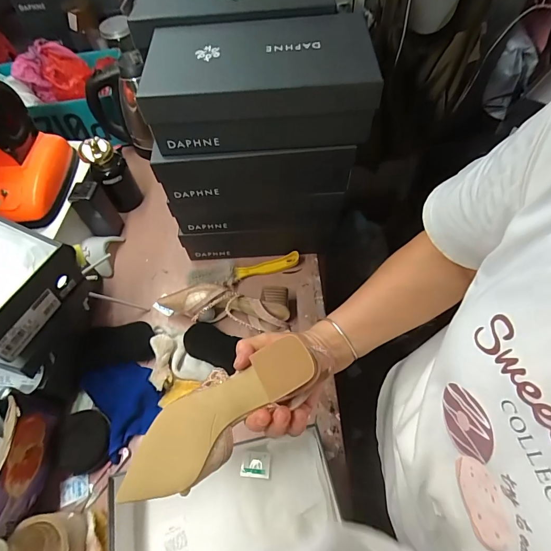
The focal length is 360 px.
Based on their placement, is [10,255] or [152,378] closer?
[10,255]

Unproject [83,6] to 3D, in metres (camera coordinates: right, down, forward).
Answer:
(-0.507, -0.709, 0.906)

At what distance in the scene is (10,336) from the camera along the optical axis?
457mm

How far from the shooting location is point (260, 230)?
686 mm

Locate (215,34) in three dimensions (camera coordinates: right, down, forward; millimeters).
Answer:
(-82, -327, 478)

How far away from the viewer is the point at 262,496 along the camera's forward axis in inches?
21.35

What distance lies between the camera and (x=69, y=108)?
81.8 cm

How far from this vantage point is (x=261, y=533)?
51.4cm

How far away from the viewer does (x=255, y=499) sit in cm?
54.2

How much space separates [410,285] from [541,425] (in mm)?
202

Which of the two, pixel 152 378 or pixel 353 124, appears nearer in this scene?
pixel 353 124

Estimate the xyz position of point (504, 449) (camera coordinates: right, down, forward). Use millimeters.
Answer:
(148, 113, 246)

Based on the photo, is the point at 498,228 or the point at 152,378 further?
the point at 152,378

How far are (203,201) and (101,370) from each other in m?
0.347

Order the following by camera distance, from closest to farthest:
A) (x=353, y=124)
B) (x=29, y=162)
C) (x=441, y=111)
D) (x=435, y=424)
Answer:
1. (x=435, y=424)
2. (x=353, y=124)
3. (x=29, y=162)
4. (x=441, y=111)

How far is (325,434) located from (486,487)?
13.82 inches

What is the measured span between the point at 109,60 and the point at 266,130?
2.270 ft

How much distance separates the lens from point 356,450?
111.4 cm

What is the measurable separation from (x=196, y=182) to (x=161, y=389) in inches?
13.70

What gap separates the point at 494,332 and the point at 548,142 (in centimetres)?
12.6

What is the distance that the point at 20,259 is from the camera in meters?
0.529

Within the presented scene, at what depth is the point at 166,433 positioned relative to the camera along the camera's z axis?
0.356m

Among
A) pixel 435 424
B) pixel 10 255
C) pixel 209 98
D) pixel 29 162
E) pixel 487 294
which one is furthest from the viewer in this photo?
pixel 29 162
